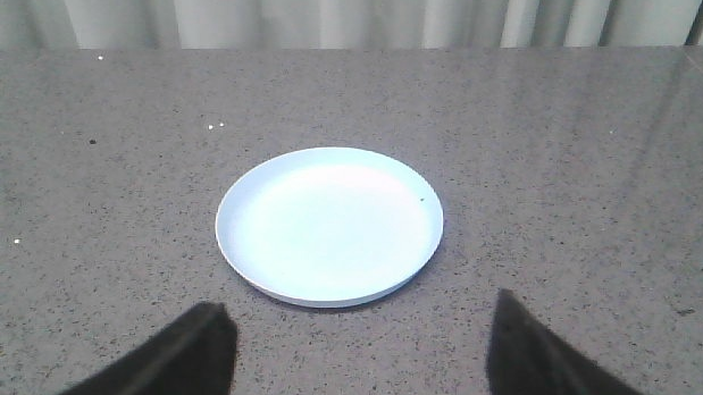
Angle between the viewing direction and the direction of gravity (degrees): 50 degrees
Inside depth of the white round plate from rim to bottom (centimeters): 1.9 centimeters
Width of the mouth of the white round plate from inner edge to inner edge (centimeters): 17.3 centimeters
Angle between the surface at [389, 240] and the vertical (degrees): 88 degrees
